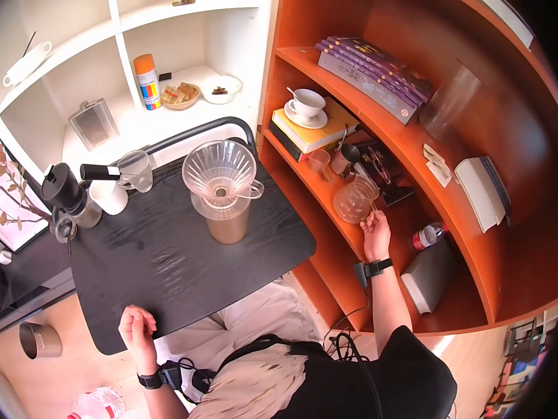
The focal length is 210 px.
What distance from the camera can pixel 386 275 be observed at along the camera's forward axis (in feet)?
1.455

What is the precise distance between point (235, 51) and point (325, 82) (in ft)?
1.204

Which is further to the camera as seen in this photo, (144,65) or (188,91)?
(188,91)

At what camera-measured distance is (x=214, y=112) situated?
59.5 cm

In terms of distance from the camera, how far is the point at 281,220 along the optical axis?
50.3cm

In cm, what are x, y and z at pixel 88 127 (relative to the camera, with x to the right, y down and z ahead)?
(-53.1, -23.4, 38.8)

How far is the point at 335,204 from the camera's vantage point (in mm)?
604

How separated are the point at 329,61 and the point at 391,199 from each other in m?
0.438

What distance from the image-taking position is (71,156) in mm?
428

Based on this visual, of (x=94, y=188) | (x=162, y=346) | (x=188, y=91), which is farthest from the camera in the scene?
(x=188, y=91)

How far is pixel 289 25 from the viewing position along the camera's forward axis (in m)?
0.395

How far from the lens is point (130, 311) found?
0.282 m

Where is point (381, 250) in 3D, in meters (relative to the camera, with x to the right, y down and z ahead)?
(0.249, 0.098, 0.467)

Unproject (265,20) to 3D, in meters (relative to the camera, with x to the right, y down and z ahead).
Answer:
(-0.018, -0.495, 0.398)

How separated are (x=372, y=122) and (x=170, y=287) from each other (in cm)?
52.2

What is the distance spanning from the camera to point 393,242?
0.604 m

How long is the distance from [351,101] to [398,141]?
0.411 ft

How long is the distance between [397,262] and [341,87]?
51.1 centimetres

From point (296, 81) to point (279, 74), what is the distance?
91 mm

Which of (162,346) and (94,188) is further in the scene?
(162,346)

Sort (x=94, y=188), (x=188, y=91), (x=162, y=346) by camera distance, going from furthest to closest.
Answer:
(x=188, y=91), (x=162, y=346), (x=94, y=188)

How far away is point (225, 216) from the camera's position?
34.1 centimetres
